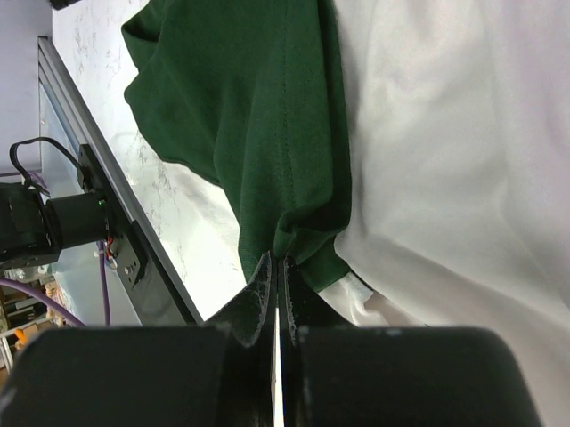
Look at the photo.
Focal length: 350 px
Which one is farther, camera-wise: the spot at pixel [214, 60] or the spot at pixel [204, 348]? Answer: The spot at pixel [214, 60].
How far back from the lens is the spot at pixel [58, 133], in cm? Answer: 55.9 cm.
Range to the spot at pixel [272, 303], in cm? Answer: 9.5 cm.
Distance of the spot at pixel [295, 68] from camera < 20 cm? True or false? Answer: True.
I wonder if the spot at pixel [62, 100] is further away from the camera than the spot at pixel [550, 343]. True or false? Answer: True.
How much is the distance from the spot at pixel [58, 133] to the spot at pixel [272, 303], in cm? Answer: 60.8 cm.
